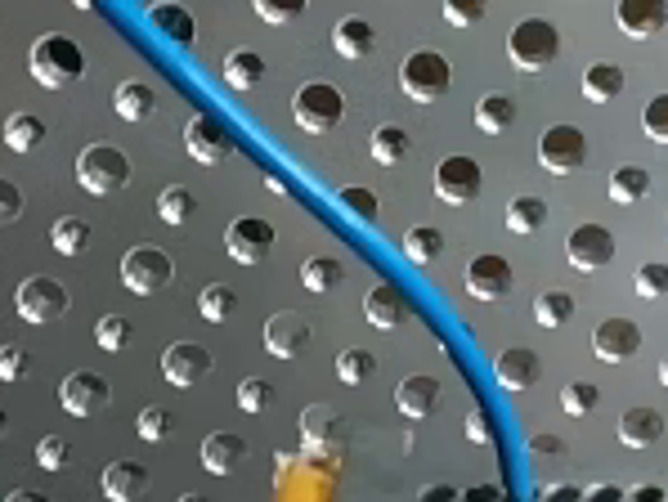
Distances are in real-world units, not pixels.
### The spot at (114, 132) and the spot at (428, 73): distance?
Approx. 5.7 centimetres

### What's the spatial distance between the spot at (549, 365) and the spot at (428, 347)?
Approx. 2.4 centimetres

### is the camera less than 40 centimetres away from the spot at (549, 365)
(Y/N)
Y

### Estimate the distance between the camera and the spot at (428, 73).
Approx. 25.1 centimetres

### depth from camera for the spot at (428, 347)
Approx. 26.2 centimetres

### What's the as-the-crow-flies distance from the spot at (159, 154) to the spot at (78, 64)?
Approx. 2.1 centimetres

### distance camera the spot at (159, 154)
Approx. 25.1 centimetres

